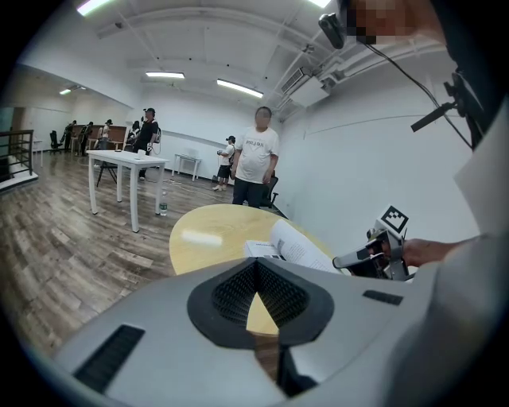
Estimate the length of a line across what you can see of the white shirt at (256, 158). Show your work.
Physical size ≈ 65.8 cm
Edge pixels: (255, 183), (258, 131)
Apparent size = sqrt((258 - 255)^2 + (183 - 131)^2) = 52 px
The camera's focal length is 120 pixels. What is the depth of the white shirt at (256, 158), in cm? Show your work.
Distance from the camera = focal length * physical size / apparent size = 120 * 65.8 / 52 = 151.8 cm
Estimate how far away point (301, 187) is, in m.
2.45
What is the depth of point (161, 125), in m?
3.14
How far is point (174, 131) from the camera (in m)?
3.35
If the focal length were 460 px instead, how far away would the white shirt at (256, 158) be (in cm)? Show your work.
Distance from the camera = focal length * physical size / apparent size = 460 * 65.8 / 52 = 582.1 cm
